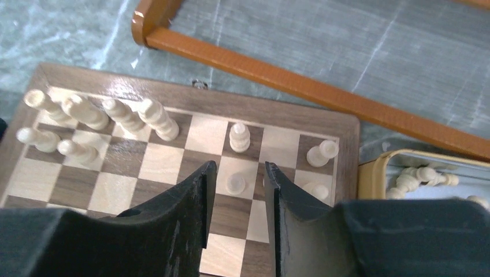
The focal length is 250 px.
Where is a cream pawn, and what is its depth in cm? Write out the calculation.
Position in the image: (234, 183)
Opposite edges: (231, 175), (240, 193)
Size in pixels = √((240 − 231)² + (193 − 175)²) = 20 px
Real size ≈ 1.6 cm
Distance = focal length × real size / size in pixels = 250 × 1.6 / 20 = 20.0 cm
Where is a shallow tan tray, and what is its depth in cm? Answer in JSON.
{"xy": [370, 173], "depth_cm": 19.2}
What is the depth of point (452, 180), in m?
0.22
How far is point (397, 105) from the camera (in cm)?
24.8
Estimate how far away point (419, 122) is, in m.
0.23
